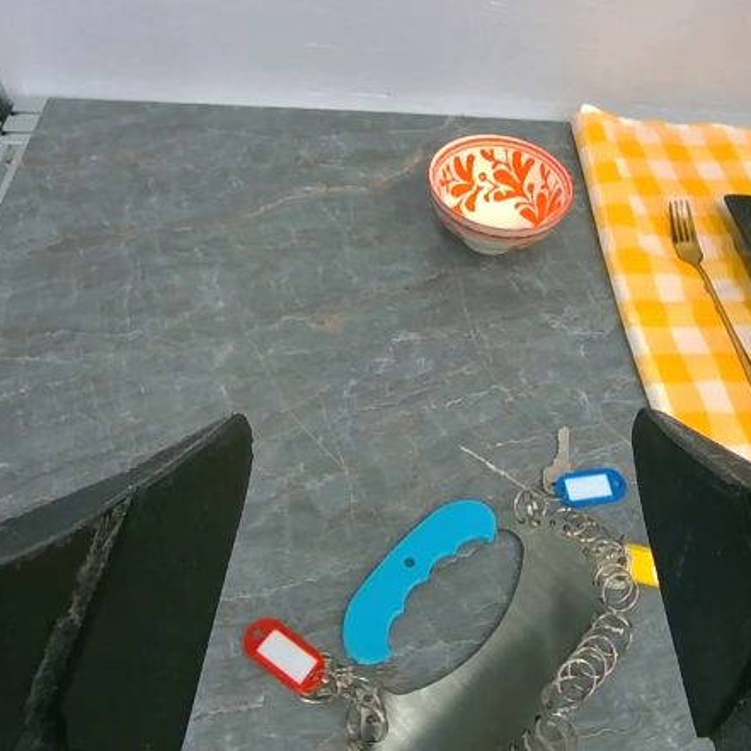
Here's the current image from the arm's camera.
<question>Up or down in the image: which way must the red-tagged key at pixel (285, 654) move to reach the blue-tagged key at pixel (590, 486)?</question>
<answer>up</answer>
<question>From the camera's view, compared with the red-tagged key at pixel (285, 654), is the blue-tagged key at pixel (590, 486) right or left?</question>
<answer>right</answer>
